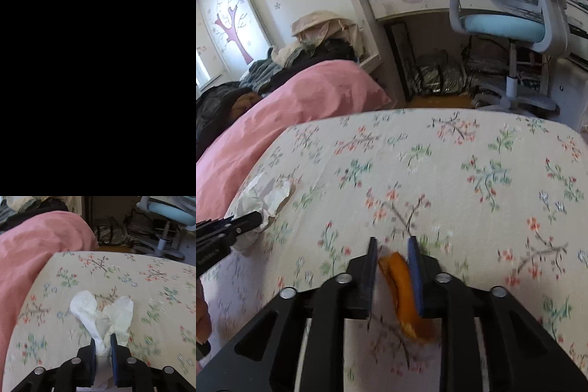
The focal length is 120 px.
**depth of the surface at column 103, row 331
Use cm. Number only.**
11.2

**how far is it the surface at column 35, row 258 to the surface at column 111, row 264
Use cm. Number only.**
15.9

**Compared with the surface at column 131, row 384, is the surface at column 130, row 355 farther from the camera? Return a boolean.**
true

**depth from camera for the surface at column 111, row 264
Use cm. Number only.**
23.3

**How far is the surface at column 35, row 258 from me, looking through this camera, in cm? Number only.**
22.2

